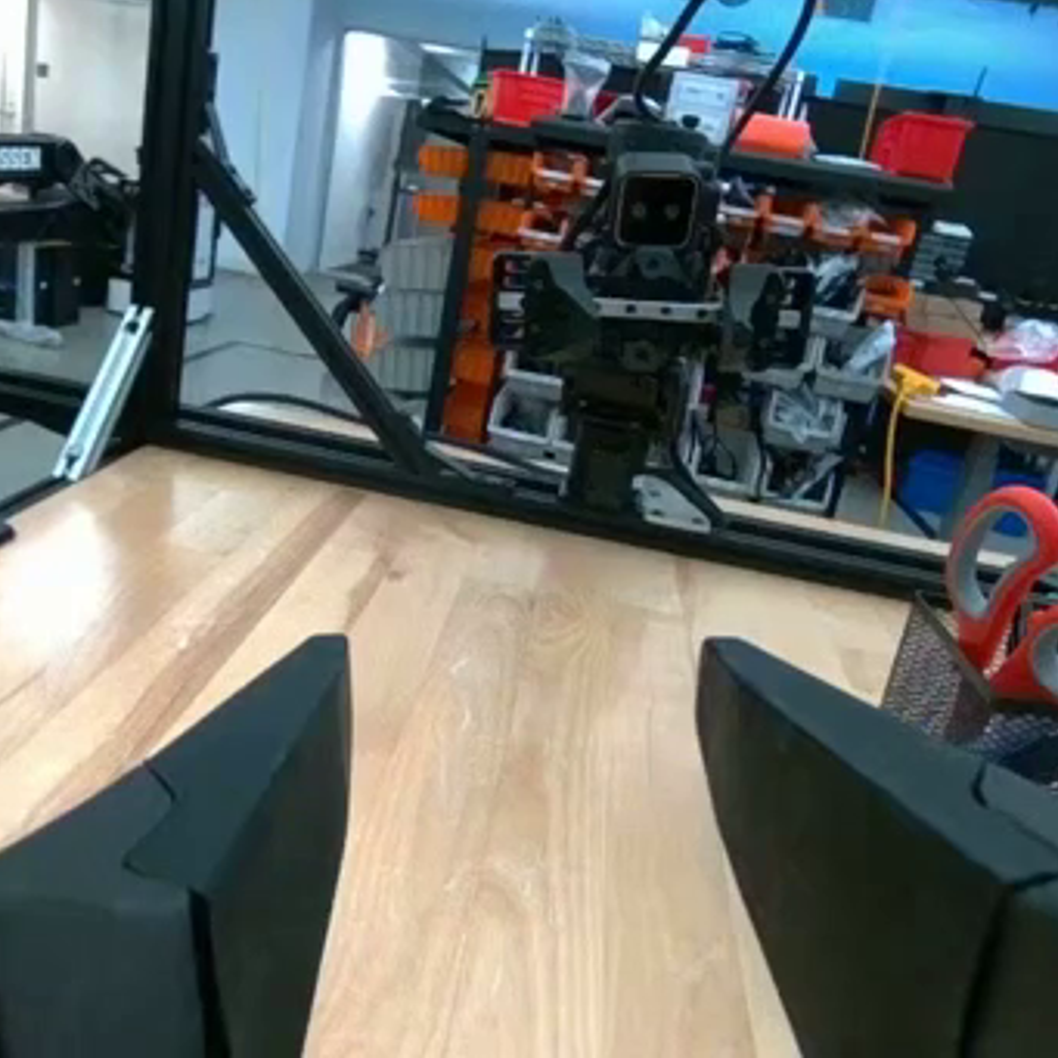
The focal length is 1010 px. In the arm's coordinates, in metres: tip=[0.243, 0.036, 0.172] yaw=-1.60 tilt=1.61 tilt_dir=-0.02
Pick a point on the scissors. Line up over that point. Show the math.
Scissors: pixel (1037, 640)
Where the gripper would land: below the picture
Offset right in the picture ≈ 0.204 m
Offset up in the picture ≈ 0.203 m
Picture right, in the arm's axes = (cos(yaw), sin(yaw)) = (cos(-1.60), sin(-1.60)) = (-0.029, -1.000)
Picture up, in the arm's axes = (-sin(yaw), cos(yaw)) = (1.000, -0.029)
Move = offset right × picture right + offset up × picture up = 0.204 × (-0.029, -1.000) + 0.203 × (1.000, -0.029) = (0.197, -0.210) m
Goal = tip + move = (0.243, 0.036) + (0.197, -0.210) = (0.440, -0.174) m
Length of the move = √(0.197² + (-0.210)²) = 0.288 m
Lined up before the move (within 0.02 m)? 0.288 ≥ 0.02, so no
